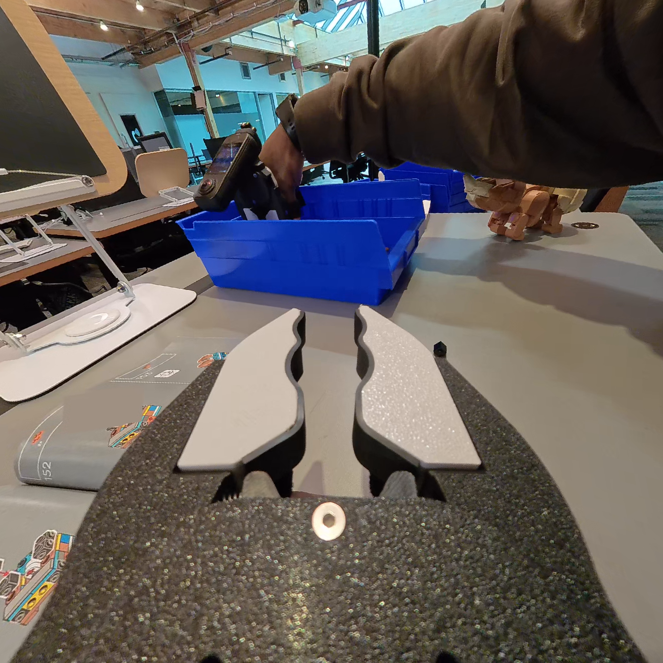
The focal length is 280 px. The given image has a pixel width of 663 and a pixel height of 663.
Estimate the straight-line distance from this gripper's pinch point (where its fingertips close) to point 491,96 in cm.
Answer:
28.8

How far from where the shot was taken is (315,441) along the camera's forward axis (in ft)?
0.65

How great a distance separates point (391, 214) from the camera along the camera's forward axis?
0.44 m

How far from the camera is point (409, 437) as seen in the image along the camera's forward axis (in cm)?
6.9

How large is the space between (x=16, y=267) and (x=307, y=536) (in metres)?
1.73

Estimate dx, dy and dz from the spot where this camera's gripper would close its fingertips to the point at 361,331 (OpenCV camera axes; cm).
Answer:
(1.3, 0.9, -2.4)

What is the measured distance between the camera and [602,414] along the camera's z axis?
188 millimetres

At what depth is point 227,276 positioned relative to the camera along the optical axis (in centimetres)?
40.9

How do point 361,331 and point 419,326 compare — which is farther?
point 419,326

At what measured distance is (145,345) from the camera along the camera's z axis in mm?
327

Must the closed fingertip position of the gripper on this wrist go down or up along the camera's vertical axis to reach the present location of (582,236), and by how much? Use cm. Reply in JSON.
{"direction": "up", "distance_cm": 13.5}

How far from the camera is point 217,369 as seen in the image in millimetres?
90

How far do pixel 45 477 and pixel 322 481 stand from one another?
18.1 cm

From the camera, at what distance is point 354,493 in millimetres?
168

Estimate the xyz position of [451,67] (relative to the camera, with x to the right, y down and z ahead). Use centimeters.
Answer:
(11.5, -25.3, 26.7)

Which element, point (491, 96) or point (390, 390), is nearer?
point (390, 390)

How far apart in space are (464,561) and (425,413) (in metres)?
0.03

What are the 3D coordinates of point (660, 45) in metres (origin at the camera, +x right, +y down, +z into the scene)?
(0.224, -0.194, 0.189)

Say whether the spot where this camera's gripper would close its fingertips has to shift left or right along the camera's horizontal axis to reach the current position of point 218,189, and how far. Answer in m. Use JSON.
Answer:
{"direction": "left", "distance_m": 0.138}

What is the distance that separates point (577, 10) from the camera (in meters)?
0.21

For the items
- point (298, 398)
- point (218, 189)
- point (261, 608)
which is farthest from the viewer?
point (218, 189)

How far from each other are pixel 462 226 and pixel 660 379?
39.0cm

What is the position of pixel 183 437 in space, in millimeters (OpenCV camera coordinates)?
(-37, 26, 69)

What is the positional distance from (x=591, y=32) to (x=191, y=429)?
1.199 feet

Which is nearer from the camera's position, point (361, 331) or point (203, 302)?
point (361, 331)

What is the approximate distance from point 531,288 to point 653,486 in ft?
0.74

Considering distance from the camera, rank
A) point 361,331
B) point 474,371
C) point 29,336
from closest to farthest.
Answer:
1. point 361,331
2. point 474,371
3. point 29,336
